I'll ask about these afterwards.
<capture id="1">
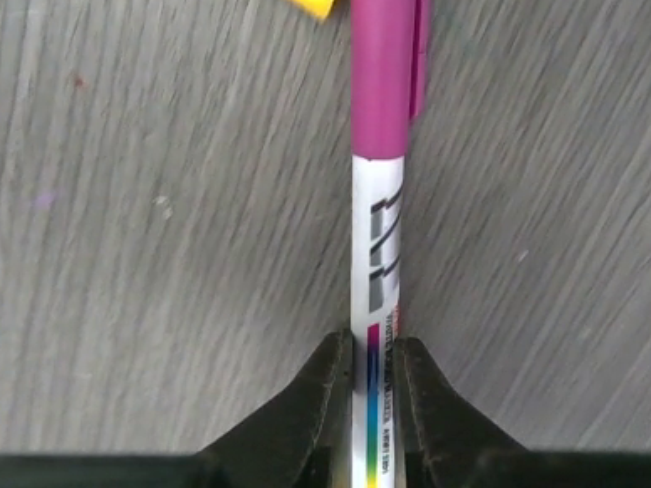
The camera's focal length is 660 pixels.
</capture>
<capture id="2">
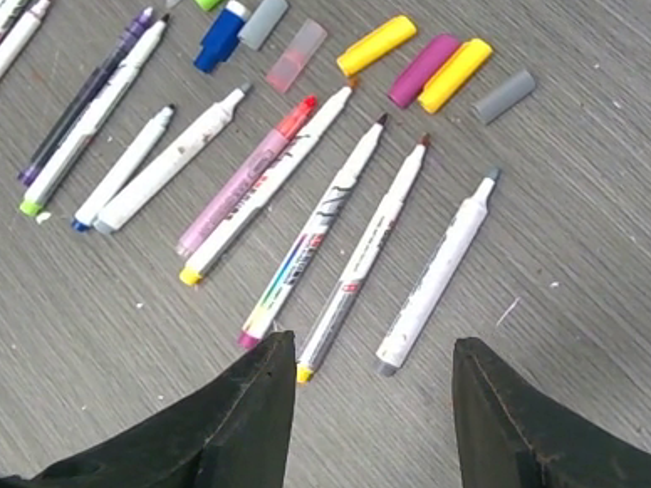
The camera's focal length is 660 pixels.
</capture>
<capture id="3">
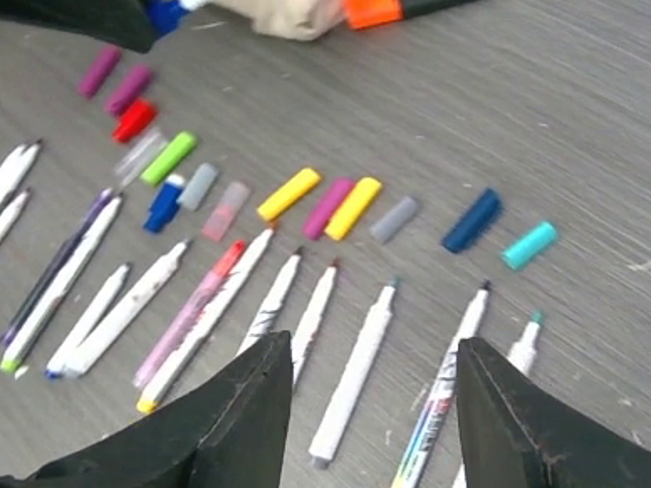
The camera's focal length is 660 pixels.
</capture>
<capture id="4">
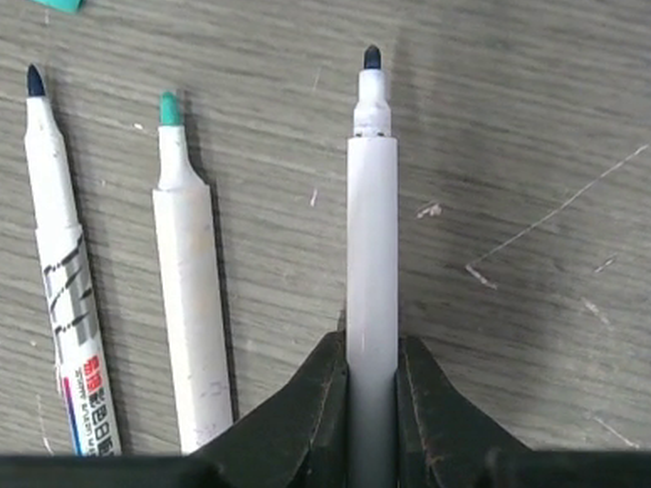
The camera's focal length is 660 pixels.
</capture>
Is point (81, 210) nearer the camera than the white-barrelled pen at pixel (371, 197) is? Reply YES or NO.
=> NO
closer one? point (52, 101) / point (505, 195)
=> Point (505, 195) sits closer.
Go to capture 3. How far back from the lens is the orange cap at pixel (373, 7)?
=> The depth is 17.1 inches.
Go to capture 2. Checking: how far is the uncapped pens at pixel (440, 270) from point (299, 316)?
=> Close to 2.9 inches.
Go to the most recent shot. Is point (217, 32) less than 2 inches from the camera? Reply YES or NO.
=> NO
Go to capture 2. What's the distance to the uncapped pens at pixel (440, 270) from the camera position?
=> The uncapped pens at pixel (440, 270) sits about 12.0 inches away.
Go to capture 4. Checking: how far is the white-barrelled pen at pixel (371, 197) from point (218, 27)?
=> It comes to 2.3 inches.
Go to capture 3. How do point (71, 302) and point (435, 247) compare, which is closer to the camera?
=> Point (435, 247).
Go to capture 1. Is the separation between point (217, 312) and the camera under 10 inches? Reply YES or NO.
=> YES
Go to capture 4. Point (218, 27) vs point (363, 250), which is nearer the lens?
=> Point (363, 250) is closer.
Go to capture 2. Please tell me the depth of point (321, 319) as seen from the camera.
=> It's 12.5 inches away.
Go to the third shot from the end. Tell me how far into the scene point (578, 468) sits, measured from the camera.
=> Depth: 2.8 inches.
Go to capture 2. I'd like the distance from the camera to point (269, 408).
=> That's 4.5 inches.
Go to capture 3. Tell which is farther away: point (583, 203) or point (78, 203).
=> Point (78, 203) is further.
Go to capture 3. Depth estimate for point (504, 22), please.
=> Estimated at 16.4 inches.
